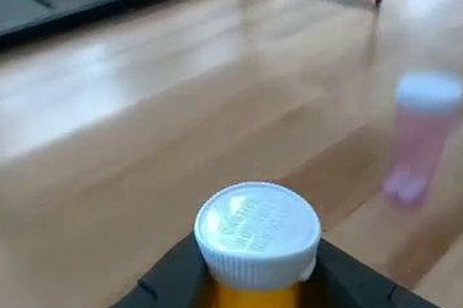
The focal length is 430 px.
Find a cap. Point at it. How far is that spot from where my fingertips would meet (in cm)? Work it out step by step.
Where the fingertips would meet: at (260, 252), depth: about 11.0 cm
Cap: at (258, 224), depth: about 8.9 cm
Forward = object depth - fingertip depth = 8.9 - 11.0 = -2.1 cm
Right of the fingertips: about -0.2 cm
Down from the fingertips: about -0.9 cm
Distance = sqrt(forward^2 + right^2 + down^2) = sqrt((-2.1)^2 + (-0.2)^2 + (-0.9)^2) = 2.3 cm
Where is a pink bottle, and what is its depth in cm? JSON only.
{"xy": [430, 90], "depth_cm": 17.7}
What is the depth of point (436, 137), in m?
0.18
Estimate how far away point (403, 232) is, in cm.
20.0
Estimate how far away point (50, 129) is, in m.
0.29
